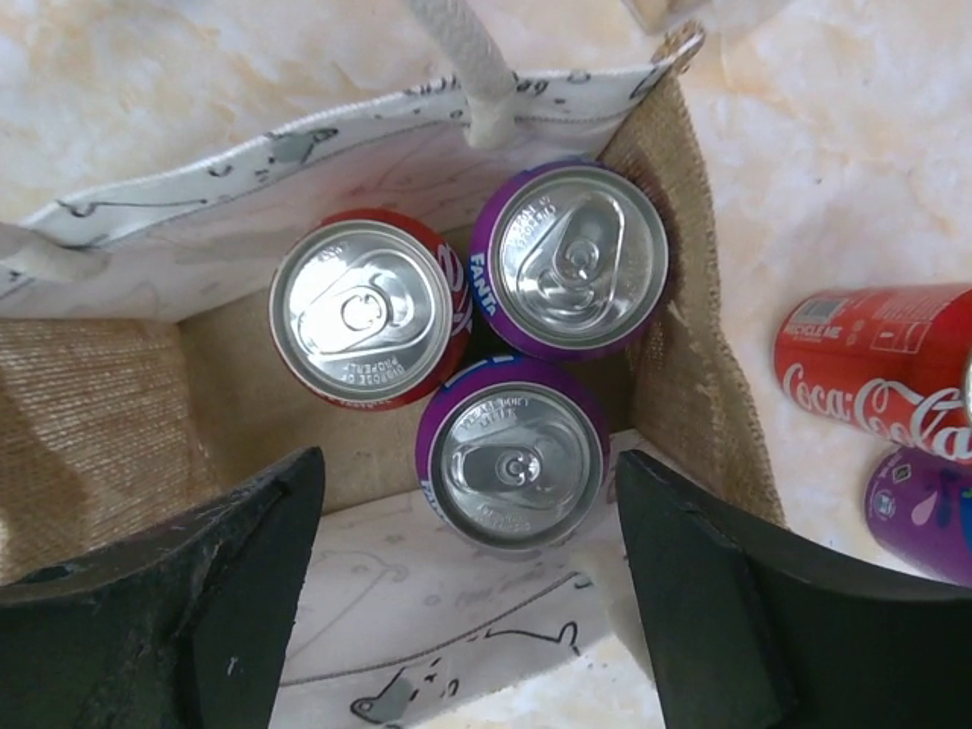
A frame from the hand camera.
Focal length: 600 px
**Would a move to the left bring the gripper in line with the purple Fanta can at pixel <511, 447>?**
no

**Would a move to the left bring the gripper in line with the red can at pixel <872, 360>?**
no

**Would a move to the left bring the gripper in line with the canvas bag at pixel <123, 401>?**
yes

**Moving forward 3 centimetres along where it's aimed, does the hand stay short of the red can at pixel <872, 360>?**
yes

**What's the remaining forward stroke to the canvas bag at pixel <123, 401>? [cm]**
4.6 centimetres or so.

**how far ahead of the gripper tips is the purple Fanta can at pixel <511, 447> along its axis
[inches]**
0.8 inches.

